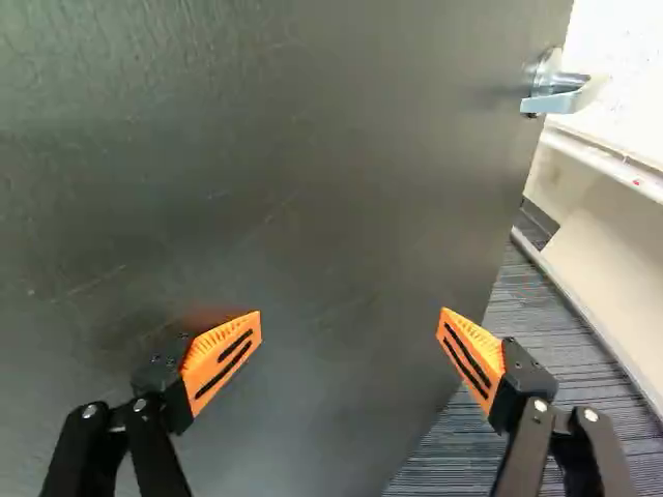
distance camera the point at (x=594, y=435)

About 8.8 centimetres.

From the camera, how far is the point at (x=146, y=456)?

It's about 8.3 centimetres away.

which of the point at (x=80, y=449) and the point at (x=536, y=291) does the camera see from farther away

The point at (x=536, y=291) is further.

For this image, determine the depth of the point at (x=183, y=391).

Approximately 11.2 centimetres.

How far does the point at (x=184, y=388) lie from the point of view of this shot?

11.2 centimetres from the camera.

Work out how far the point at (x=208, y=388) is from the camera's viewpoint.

13.2 centimetres or so.

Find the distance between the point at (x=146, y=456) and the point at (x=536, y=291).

About 159.6 centimetres.

